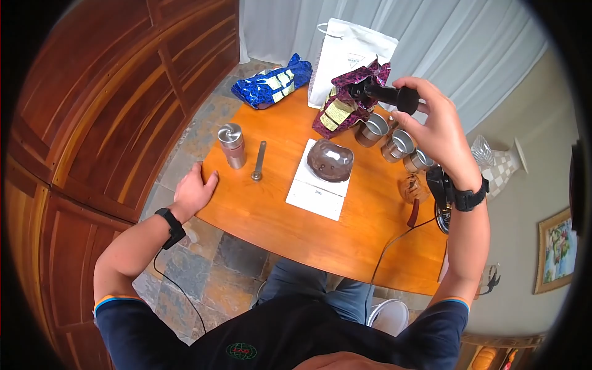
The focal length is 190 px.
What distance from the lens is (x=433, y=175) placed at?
220 millimetres

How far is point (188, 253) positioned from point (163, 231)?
35.48 inches

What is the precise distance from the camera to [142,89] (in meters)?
0.70

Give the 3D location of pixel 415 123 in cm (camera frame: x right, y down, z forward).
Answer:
(15.7, -8.3, 20.2)

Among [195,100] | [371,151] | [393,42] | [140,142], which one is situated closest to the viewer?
[393,42]

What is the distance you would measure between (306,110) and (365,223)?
36.9 centimetres

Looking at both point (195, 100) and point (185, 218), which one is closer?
point (185, 218)

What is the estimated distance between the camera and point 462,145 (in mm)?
156

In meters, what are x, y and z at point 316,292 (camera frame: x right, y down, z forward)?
(0.069, 0.346, 0.558)

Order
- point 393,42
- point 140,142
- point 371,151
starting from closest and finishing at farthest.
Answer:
point 393,42 → point 371,151 → point 140,142

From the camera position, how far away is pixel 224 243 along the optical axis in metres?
1.08

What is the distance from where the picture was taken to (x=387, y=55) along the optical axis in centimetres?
37.3

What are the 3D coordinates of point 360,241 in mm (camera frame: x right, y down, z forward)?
(160, 132, 434)

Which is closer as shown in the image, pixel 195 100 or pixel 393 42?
pixel 393 42

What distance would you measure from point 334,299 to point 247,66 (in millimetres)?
1989

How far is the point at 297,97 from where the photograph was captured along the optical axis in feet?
1.85

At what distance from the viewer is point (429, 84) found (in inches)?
6.55

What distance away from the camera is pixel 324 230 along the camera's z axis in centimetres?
43.5

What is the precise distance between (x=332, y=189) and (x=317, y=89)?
29.1 centimetres

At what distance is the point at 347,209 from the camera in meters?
0.46

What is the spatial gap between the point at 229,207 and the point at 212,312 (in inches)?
36.93

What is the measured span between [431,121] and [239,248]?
1.13 metres

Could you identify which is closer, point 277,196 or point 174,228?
point 174,228
